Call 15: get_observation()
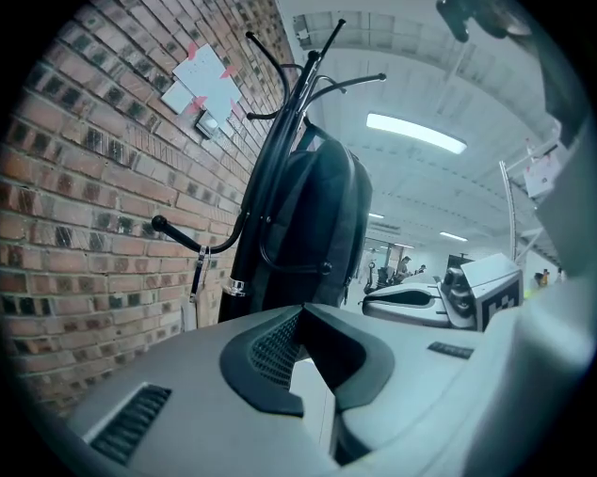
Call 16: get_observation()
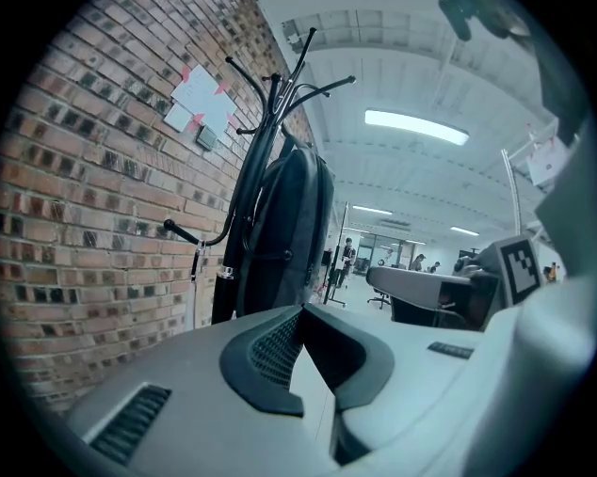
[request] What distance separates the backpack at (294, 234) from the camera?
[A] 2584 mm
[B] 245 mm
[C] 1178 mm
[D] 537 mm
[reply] B
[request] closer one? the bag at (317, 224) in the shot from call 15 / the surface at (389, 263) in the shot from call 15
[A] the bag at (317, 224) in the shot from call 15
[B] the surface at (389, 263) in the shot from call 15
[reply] A
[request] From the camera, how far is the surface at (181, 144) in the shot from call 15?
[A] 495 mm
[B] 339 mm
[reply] B
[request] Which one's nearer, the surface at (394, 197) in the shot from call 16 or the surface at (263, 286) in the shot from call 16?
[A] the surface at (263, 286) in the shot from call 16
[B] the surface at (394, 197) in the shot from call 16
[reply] A
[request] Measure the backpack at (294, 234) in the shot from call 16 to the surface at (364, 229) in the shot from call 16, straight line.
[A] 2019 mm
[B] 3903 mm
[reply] B
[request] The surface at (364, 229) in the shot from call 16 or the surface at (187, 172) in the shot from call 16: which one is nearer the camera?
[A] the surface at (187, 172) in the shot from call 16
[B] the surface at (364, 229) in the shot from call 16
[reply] A
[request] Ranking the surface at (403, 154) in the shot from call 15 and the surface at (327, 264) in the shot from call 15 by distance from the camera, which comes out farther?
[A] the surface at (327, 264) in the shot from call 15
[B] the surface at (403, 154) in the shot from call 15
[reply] B
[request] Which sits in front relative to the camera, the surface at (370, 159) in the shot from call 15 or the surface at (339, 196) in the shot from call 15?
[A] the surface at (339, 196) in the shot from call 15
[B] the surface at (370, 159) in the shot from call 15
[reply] A
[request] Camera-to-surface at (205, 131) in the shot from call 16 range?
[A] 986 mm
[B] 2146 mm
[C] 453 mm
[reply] C
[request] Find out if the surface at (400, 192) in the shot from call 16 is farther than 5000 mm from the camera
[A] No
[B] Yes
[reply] A
